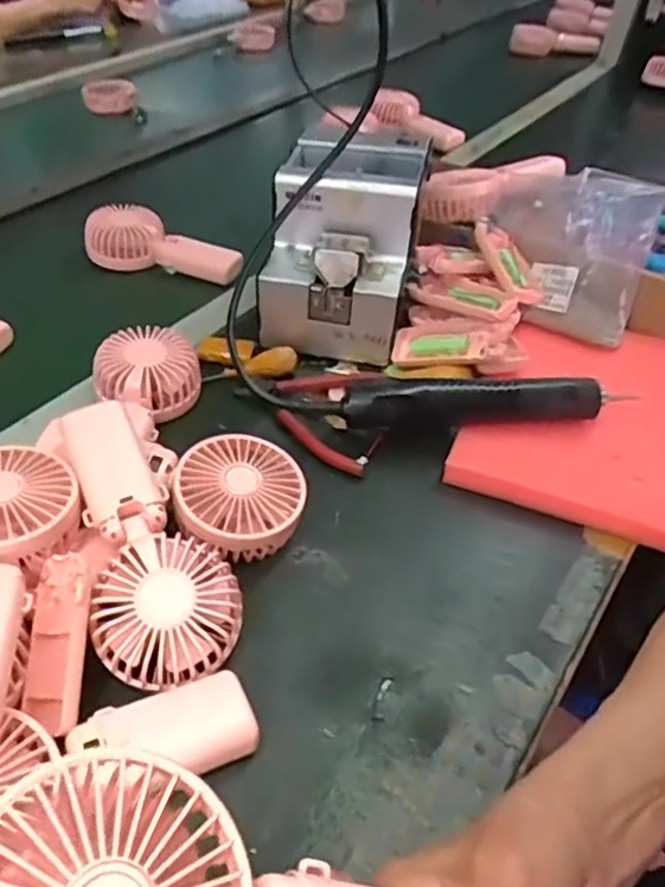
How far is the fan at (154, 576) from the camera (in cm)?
41.7
